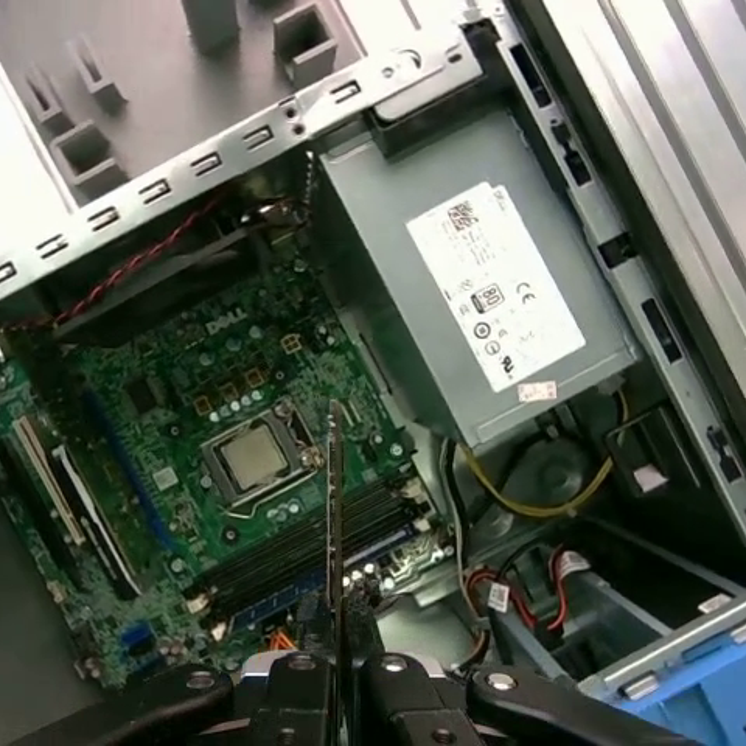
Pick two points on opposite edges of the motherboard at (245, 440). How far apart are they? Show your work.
Actual size: about 24.2 cm
Edges: (28, 546), (372, 379)
Size in pixels = sqrt((372 - 28)^2 + (546 - 379)^2) = 382 px
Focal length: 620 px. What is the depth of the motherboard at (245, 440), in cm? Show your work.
Distance = focal length * actual size / size in pixels = 620 * 24.2 / 382 = 39.3 cm
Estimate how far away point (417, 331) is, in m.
0.25
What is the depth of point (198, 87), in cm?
39.5
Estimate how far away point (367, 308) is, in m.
0.33
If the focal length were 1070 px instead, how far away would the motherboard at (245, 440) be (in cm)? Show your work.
Distance = focal length * actual size / size in pixels = 1070 * 24.2 / 382 = 67.8 cm
